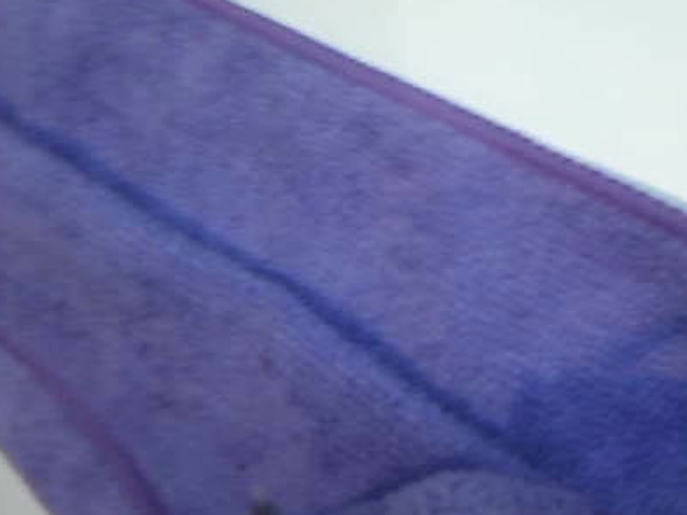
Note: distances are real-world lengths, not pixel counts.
Straight-line distance, point column 159, row 205 to point column 569, row 281: 11.5 cm.
distance from point column 607, row 433 to point column 229, row 439 is roughly 8.7 cm
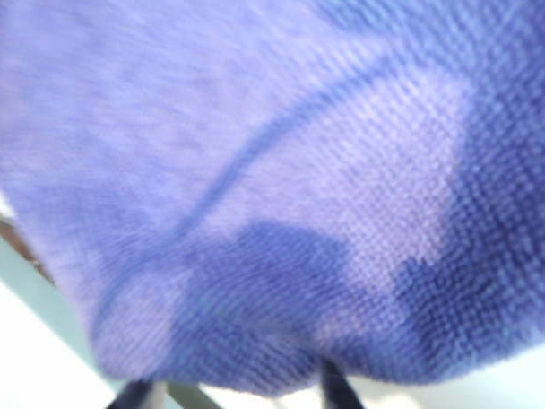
Straight-line distance, point column 100, row 397 to point column 53, row 74: 17.8 cm.
distance from point column 325, row 378 to point column 255, row 14 is roughly 7.9 cm
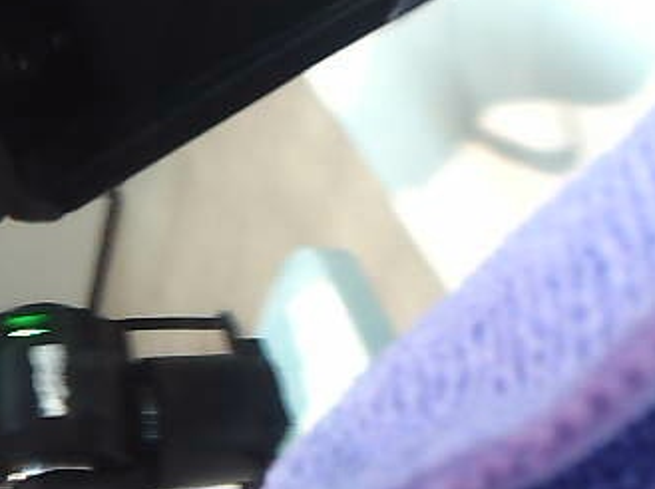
Straight-line distance, point column 16, row 378 to point column 357, row 82: 17.6 cm.
distance from point column 612, row 102 to point column 502, row 231 is roughly 6.0 cm
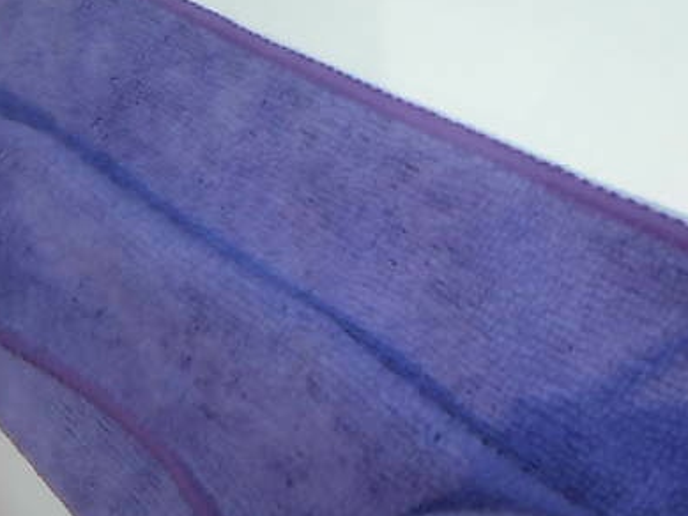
Straight-line distance, point column 156, row 2 to point column 170, row 16: 0.8 cm.
distance from point column 591, row 336 to point column 591, row 371 is roughly 0.6 cm
